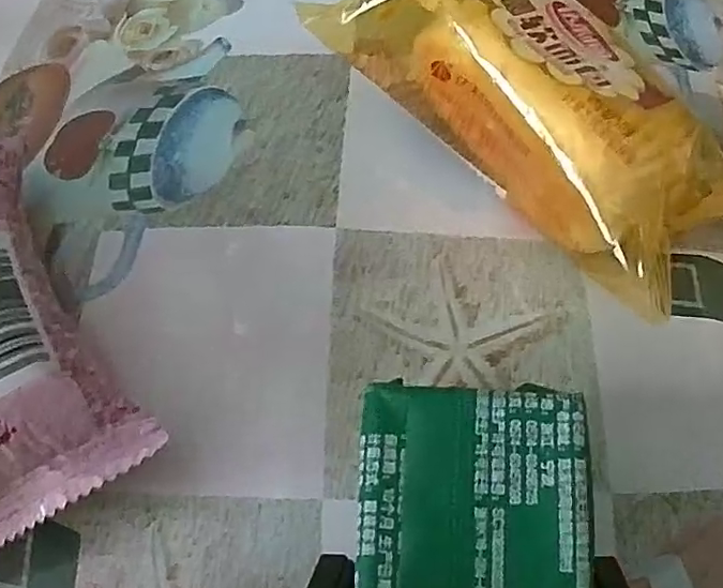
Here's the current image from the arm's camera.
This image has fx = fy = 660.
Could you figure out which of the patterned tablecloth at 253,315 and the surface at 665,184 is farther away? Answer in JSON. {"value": "patterned tablecloth at 253,315"}
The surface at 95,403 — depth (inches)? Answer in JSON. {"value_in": 4.6}
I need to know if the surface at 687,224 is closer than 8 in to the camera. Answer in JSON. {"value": true}
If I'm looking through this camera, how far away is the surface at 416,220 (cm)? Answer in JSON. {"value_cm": 16.2}
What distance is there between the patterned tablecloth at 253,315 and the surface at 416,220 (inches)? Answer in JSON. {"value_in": 1.8}
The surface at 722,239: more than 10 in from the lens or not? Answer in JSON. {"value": false}
